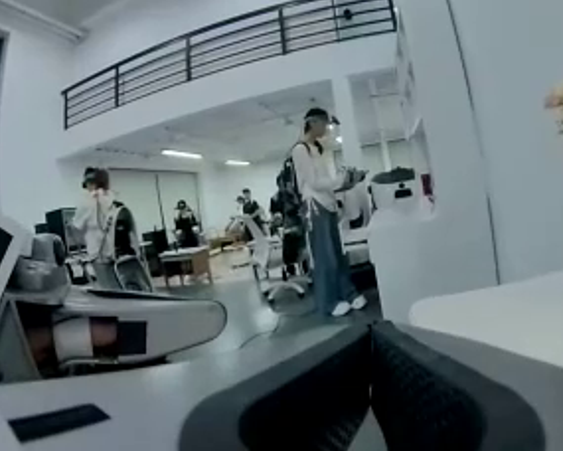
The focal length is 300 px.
What distance is the spot at pixel (293, 48) from the camera at (meters)?
Depth: 3.42 m.
What is the depth value of the spot at pixel (376, 58) (meters)?
It's about 3.01 m away.
distance the spot at pixel (293, 48) and the spot at pixel (376, 58)
(Unit: meters)
I get 1.09 m.
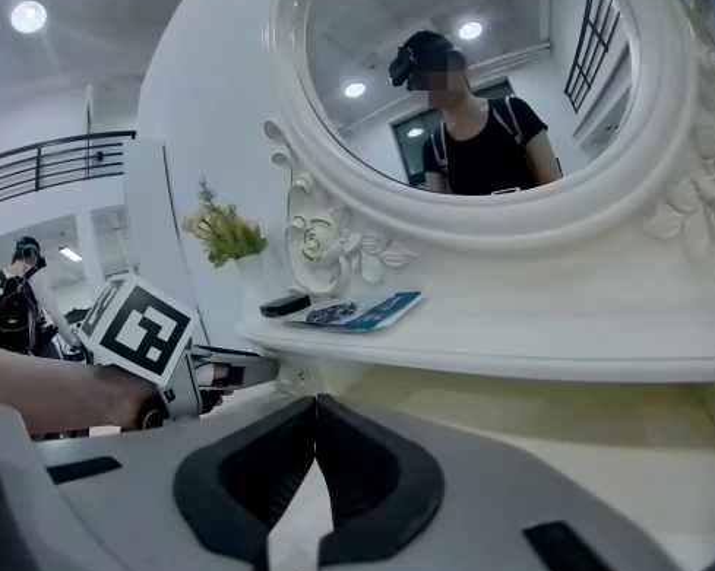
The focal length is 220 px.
What distance is the spot at pixel (350, 175) from the camera at (meters)?
Depth: 0.25 m.
What is the depth value of the spot at pixel (367, 332) (meters)?
It's about 0.20 m away.
distance the spot at pixel (456, 402) and the spot at pixel (195, 361)
(Unit: meters)
I get 0.25 m.
